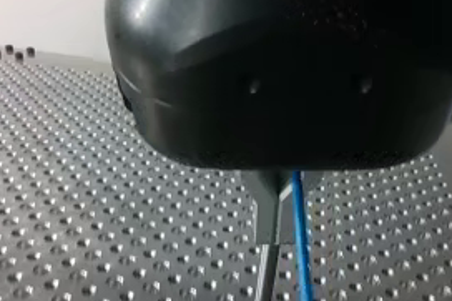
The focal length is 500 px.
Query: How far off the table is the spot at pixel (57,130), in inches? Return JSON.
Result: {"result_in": 0.0}
